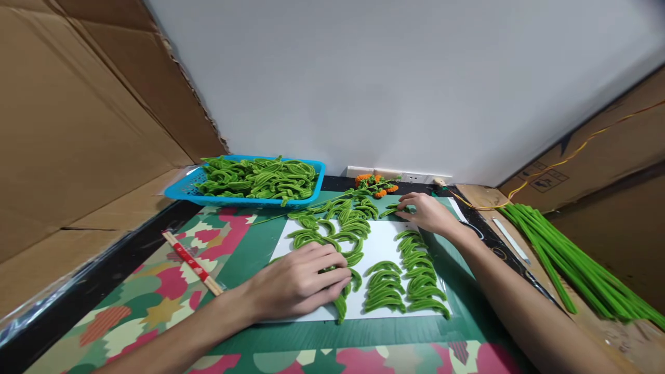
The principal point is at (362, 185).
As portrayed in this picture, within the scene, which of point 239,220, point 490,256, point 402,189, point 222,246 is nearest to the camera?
point 490,256

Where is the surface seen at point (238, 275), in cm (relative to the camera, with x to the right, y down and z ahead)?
(-19.6, 18.8, 26.2)

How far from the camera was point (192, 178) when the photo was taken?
0.372m

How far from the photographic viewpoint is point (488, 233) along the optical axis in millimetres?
416

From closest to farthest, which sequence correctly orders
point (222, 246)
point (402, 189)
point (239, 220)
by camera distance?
point (222, 246) < point (239, 220) < point (402, 189)

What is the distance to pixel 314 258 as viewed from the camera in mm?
220

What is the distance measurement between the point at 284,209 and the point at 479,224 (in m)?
0.497

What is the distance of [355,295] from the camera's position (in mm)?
262

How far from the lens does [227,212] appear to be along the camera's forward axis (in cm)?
36.1

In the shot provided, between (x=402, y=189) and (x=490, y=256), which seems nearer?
(x=490, y=256)

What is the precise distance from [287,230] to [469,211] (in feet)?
1.580

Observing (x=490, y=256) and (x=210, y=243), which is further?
(x=210, y=243)

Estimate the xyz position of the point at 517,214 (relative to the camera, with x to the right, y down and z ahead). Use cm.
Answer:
(42.0, 10.4, 45.3)

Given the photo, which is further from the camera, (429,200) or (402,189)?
(402,189)

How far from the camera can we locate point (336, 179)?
20.85 inches

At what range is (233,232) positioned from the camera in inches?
12.73

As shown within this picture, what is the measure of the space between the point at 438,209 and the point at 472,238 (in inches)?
3.24

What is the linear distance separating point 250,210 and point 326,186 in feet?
0.704

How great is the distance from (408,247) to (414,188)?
0.267 m

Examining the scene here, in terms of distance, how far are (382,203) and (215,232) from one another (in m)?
0.365

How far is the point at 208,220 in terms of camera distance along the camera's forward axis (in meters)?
0.340

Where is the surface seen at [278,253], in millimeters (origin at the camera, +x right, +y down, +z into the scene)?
(-153, 162, 300)

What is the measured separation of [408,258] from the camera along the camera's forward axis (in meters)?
0.312
